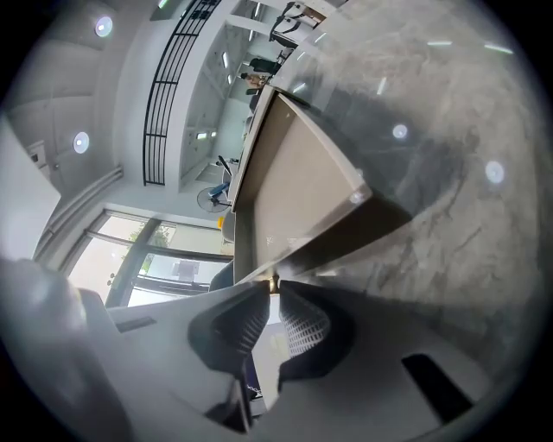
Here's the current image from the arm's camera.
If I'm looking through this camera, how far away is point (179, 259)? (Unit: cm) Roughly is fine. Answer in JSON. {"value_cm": 229}
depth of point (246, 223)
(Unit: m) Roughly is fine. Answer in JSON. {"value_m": 0.29}
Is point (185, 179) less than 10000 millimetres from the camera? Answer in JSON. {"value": true}
